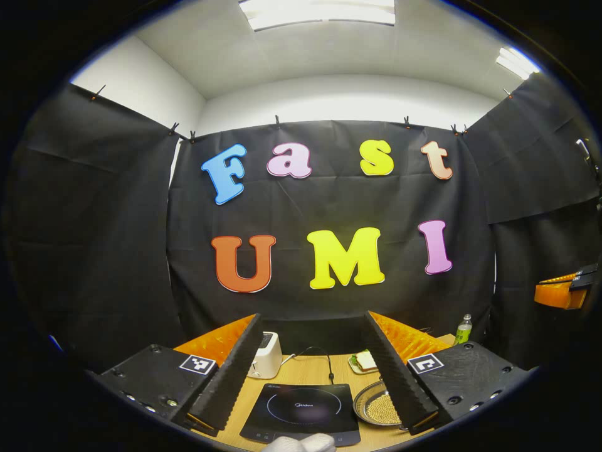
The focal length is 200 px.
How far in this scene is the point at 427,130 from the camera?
0.864 m

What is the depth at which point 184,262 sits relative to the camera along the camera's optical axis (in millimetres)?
818

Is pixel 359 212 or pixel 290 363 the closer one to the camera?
pixel 290 363

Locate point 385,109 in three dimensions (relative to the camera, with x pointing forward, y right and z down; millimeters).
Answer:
(1232, 650, -1057)

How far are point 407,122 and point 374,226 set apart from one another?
745 millimetres

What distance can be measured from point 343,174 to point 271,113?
103.1 cm

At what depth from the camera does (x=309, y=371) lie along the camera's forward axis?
1.802 feet

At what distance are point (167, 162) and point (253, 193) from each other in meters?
0.544

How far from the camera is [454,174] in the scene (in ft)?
2.552

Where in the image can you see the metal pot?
(378,407)

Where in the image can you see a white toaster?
(265, 355)

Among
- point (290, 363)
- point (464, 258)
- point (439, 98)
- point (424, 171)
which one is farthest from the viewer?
point (439, 98)

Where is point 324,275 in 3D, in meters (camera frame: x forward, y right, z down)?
(0.801, 0.095, 0.234)

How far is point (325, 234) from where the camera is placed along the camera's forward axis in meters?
0.841

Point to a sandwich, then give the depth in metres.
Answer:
[364, 362], 0.531 metres

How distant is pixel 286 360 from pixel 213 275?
1.699ft

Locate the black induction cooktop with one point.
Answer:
(300, 411)

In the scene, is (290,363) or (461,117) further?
(461,117)

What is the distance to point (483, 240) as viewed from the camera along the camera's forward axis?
0.665 metres

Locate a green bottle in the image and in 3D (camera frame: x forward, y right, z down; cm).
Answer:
[464, 329], at (42.0, 54.9, 40.7)

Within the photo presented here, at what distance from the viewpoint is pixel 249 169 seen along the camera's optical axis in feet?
3.009

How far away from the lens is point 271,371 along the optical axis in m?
0.484
